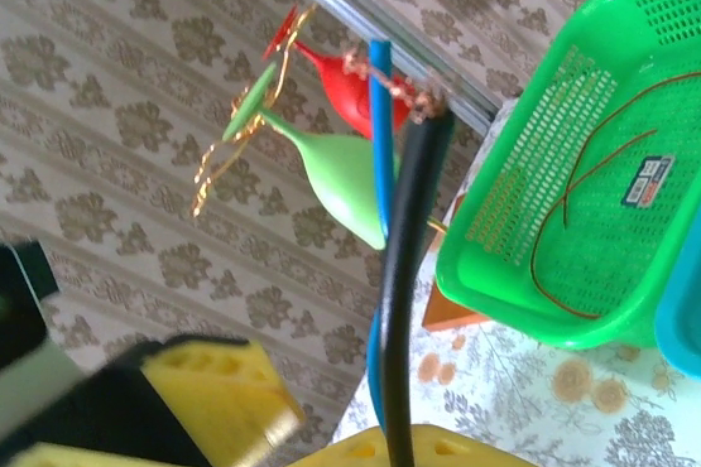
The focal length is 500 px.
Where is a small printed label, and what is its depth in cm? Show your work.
Position in the image: (651, 176)
Edge pixels: (634, 206), (661, 157)
Span in the image = sqrt((661 - 634)^2 + (206 - 157)^2) = 56 px
Actual span: about 5.3 cm
Depth = focal length * actual span / span in the image = 500 * 5.3 / 56 = 47.3 cm
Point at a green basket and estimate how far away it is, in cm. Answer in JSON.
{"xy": [670, 18], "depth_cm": 49.1}
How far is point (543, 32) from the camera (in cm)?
63.6
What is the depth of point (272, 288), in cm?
74.7
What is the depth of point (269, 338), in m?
0.753
